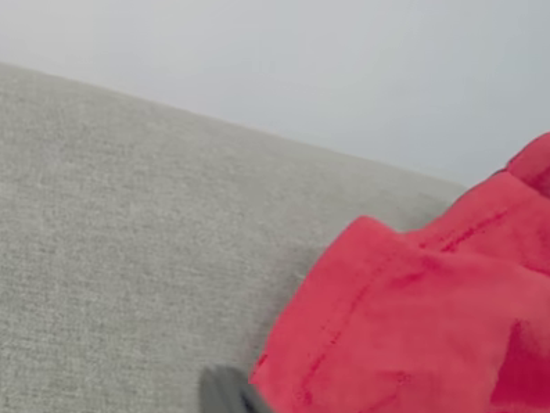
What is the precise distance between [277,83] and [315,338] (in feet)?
1.307

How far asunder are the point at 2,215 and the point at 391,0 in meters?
0.426

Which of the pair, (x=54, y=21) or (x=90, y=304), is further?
(x=54, y=21)

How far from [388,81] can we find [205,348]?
0.443m

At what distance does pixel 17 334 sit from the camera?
17.9 cm

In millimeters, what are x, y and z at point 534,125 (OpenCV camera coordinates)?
(214, -67, 681)

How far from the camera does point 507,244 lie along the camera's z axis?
0.324 m

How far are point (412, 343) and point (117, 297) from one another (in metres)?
0.087

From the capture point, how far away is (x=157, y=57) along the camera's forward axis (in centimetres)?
54.2

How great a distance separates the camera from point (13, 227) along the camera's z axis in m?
0.219

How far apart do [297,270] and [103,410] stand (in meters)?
0.115

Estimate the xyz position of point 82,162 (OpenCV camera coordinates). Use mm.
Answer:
(-79, -20, 280)

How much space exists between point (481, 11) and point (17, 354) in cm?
52.2

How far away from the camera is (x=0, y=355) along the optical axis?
0.171m

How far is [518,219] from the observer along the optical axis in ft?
1.104

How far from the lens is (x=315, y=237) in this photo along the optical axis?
0.982ft

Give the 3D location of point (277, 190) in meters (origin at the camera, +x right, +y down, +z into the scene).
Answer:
(0.000, -0.007, 0.326)

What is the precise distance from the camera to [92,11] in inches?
20.07

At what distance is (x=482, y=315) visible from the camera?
0.222 m
